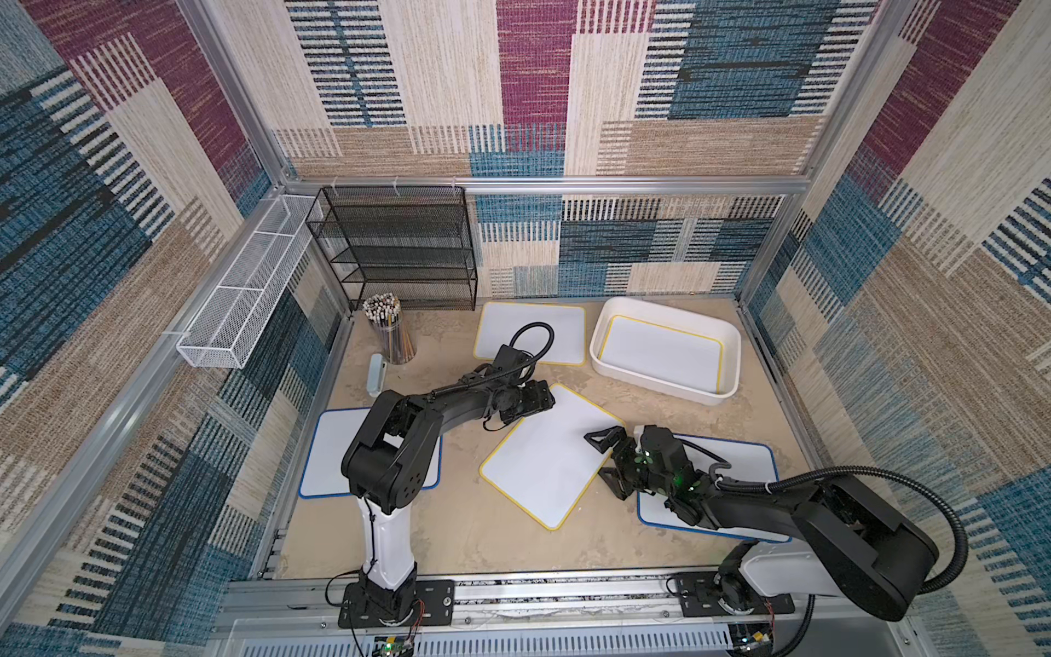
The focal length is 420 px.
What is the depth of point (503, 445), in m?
0.95
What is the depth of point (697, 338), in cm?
112.4
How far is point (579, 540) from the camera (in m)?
0.82
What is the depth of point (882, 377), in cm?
78.6
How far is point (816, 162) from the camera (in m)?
0.92
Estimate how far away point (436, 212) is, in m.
1.04
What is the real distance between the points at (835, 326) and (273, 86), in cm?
125.7
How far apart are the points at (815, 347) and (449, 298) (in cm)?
96.9
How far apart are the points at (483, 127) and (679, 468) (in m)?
0.77
